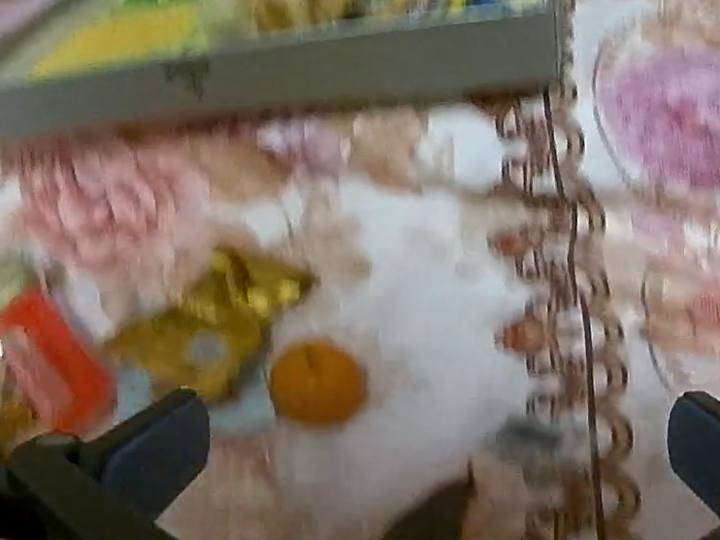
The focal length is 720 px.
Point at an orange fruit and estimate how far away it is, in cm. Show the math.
Pixel: (319, 383)
Opposite edges: (267, 381), (369, 381)
Size in the image = 369 − 267 = 102 px
Real size ≈ 4.0 cm
Depth = focal length × real size ÷ size in the image = 720 × 4.0 ÷ 102 = 28.2 cm
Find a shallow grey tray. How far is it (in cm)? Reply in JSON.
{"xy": [276, 79], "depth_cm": 30.8}
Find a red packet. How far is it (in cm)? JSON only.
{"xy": [28, 376], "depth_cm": 28.8}
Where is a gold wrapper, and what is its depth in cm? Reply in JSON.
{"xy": [217, 322], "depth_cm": 28.5}
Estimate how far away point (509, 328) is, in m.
0.290
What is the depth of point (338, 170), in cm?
34.7
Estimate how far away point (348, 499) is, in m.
0.241
